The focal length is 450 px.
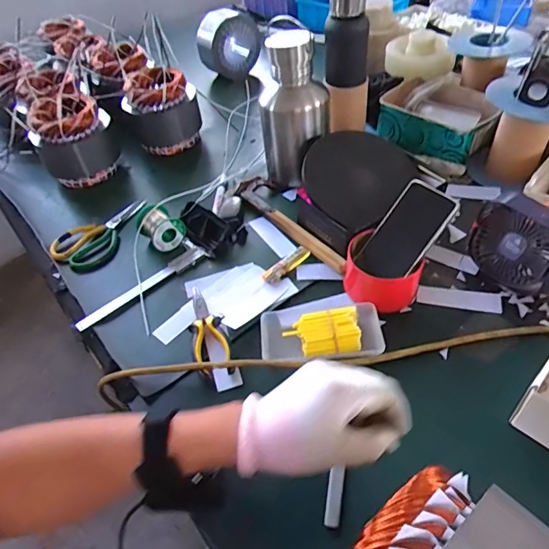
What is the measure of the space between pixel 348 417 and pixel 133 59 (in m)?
1.009

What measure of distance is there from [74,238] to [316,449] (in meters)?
0.630

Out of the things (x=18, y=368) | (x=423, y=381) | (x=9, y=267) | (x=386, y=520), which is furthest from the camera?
(x=9, y=267)

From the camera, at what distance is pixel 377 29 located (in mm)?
1115

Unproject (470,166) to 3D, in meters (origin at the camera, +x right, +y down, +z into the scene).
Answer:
(0.389, -0.214, 0.889)

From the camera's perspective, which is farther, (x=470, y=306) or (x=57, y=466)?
(x=470, y=306)

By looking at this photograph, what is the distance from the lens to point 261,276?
687 mm

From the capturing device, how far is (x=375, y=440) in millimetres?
363

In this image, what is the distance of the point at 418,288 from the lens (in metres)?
0.648

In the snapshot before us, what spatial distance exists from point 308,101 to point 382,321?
1.366 feet

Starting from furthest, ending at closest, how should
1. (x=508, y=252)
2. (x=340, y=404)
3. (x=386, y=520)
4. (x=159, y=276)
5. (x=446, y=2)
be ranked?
(x=446, y=2), (x=159, y=276), (x=508, y=252), (x=340, y=404), (x=386, y=520)

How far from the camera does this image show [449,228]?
736mm

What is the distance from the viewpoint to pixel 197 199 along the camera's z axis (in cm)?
82.8

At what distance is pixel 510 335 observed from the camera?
0.579 m

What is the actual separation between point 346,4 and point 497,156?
0.378 meters

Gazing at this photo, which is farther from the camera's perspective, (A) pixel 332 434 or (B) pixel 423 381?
(B) pixel 423 381

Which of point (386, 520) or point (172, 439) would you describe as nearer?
point (386, 520)

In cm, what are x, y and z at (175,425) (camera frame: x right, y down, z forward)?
(-8.3, 12.7, 37.6)

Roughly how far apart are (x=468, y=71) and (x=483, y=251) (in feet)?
1.650

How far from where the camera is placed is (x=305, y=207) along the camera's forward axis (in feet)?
2.415

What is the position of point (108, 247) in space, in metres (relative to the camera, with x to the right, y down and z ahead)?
(-0.292, -0.048, 0.787)

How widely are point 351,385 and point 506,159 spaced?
65.1 centimetres

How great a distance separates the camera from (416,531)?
0.274 meters
